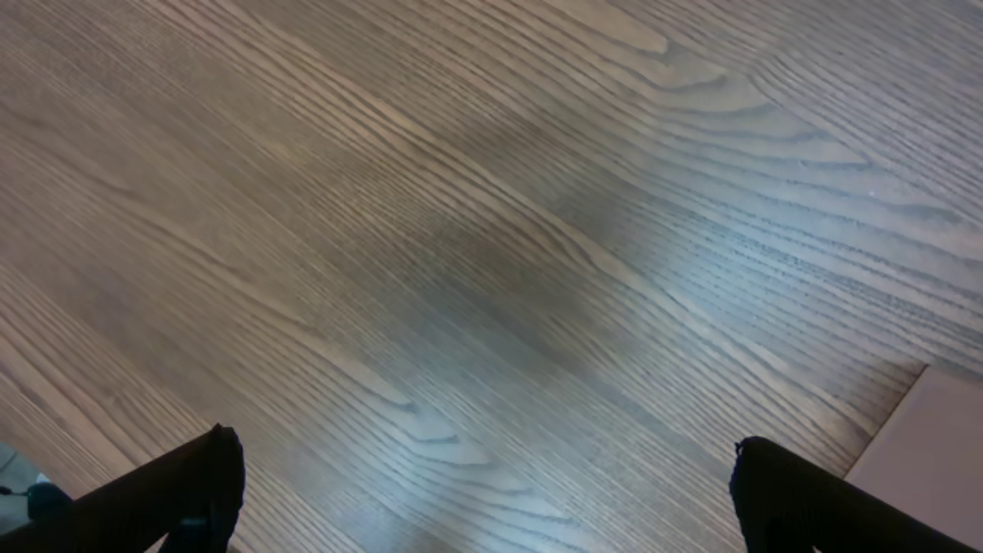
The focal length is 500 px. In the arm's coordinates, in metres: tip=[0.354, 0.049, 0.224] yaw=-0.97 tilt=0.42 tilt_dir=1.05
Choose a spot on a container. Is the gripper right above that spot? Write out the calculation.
Container: pixel (930, 452)
Going straight down, the gripper lands at: (559, 302)
Error right in the image ≈ 0.215 m
Error up in the image ≈ -0.079 m
Image right, in the arm's axes = (cos(yaw), sin(yaw)) = (cos(-0.97), sin(-0.97)) = (0.565, -0.825)
Image up, in the arm's axes = (-sin(yaw), cos(yaw)) = (0.825, 0.565)
Move = error right × image right + error up × image up = 0.215 × (0.565, -0.825) + (-0.079) × (0.825, 0.565) = (0.056, -0.222) m
New position = tip + move = (0.354, 0.049) + (0.056, -0.222) = (0.410, -0.173) m
Length of the move = √(0.056² + (-0.222)²) = 0.229 m
Lined up (within 0.02 m)? 0.229 ≥ 0.02, so no
